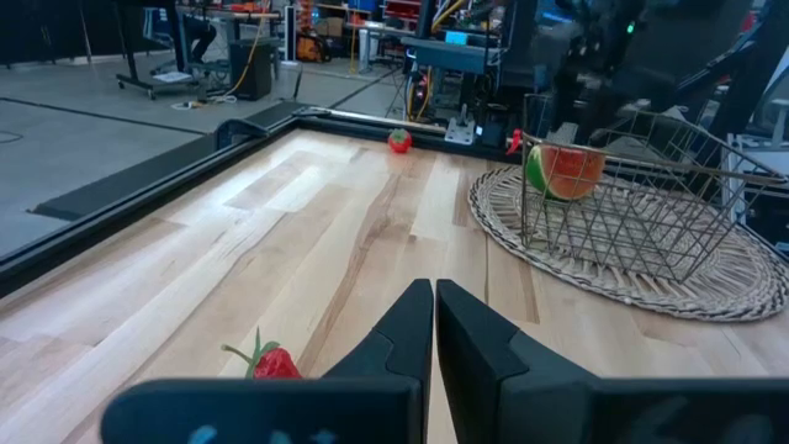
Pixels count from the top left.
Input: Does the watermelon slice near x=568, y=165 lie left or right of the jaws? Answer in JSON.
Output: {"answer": "right"}
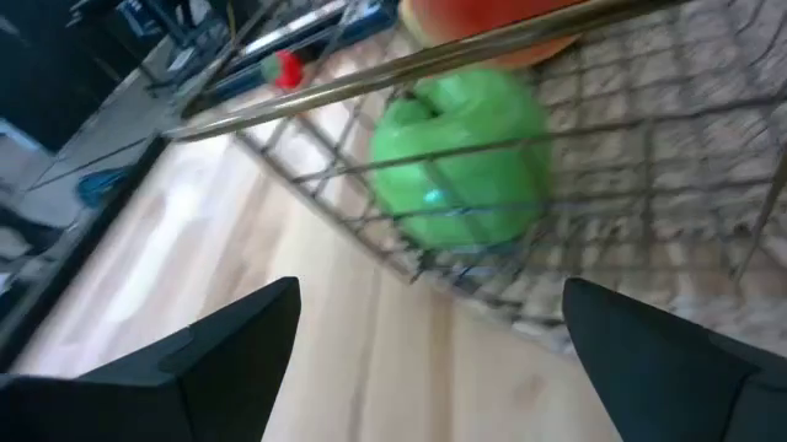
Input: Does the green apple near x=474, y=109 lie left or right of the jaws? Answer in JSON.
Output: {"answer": "right"}
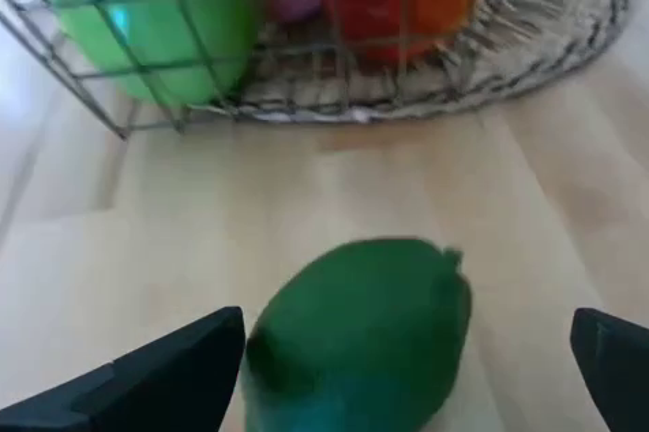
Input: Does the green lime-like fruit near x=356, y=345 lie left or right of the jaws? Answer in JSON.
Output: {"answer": "left"}
